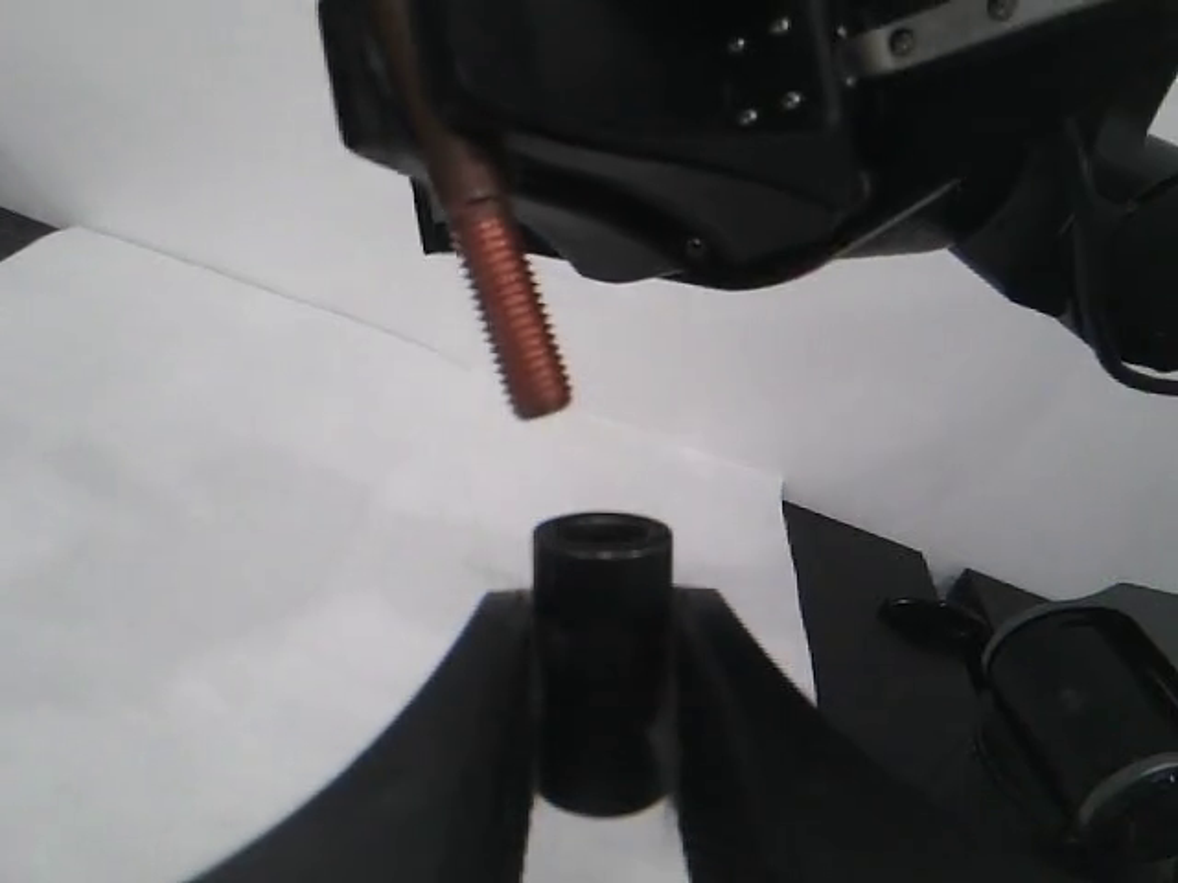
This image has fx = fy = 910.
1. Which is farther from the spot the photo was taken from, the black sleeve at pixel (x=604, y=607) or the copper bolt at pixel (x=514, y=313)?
copper bolt
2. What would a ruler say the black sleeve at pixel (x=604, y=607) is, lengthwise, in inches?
1.4
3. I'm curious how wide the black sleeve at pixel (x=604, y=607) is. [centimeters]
1.5
